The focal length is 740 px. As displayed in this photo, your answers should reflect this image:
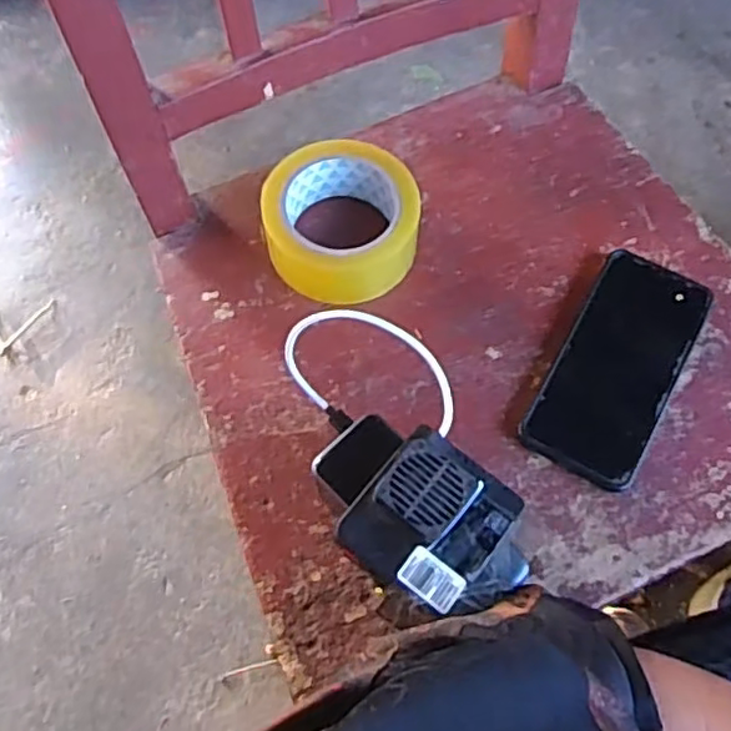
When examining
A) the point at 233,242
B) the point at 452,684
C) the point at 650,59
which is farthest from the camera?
the point at 650,59

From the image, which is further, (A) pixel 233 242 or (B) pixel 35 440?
(B) pixel 35 440

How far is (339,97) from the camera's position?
121.5cm

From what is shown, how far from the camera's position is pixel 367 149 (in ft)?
1.707

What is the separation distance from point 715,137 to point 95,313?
994mm

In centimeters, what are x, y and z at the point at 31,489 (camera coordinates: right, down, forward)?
(-42.6, 15.8, 94.9)

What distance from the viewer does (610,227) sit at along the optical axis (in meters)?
0.556

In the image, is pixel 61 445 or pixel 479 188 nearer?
pixel 479 188

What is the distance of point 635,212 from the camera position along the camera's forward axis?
560 millimetres

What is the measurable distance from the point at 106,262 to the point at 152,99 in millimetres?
650

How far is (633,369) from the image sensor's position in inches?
19.45

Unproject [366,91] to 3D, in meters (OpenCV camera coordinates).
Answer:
(0.001, -0.450, 1.221)

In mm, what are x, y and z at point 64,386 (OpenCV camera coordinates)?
(-407, 28, 1006)

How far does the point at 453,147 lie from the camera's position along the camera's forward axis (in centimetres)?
58.3

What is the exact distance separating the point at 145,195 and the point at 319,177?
12.4 cm

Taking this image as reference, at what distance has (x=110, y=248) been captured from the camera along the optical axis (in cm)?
108.6

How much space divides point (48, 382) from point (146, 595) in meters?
0.322

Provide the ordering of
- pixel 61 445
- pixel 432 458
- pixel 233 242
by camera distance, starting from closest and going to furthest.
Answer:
pixel 432 458
pixel 233 242
pixel 61 445

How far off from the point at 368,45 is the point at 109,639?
2.396 ft

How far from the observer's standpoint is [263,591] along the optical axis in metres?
0.452

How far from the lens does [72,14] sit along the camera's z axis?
40.5 centimetres

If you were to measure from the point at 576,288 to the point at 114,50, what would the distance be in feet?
1.112

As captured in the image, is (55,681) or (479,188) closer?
(479,188)
